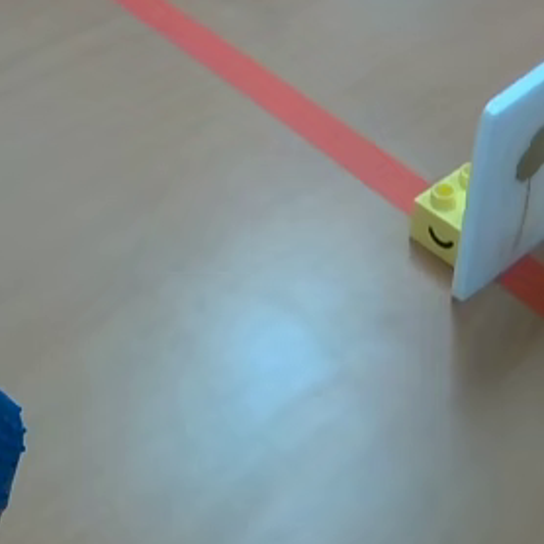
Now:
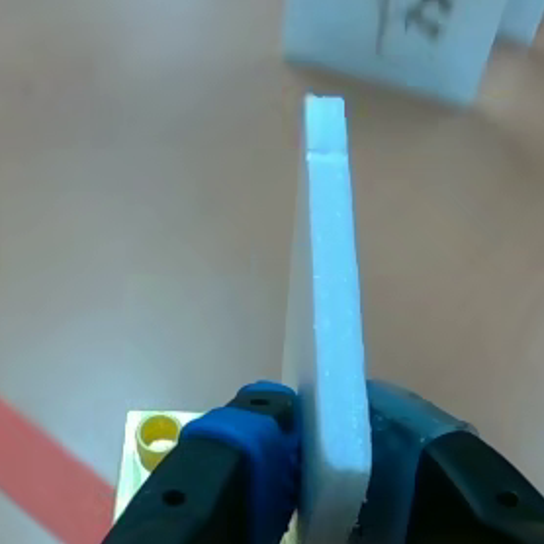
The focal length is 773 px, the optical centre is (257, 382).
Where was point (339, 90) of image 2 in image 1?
out of view
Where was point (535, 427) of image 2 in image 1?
out of view
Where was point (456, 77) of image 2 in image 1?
out of view
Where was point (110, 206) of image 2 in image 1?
[411, 11]
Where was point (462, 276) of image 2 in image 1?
out of view
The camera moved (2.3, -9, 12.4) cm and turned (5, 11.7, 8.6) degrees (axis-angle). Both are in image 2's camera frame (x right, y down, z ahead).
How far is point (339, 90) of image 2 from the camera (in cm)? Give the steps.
Same point in image 1: out of view, so can't triangulate
Depth by eye ~ 32.3 cm
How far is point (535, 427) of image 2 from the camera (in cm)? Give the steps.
Same point in image 1: out of view, so can't triangulate
Depth by eye ~ 22.1 cm
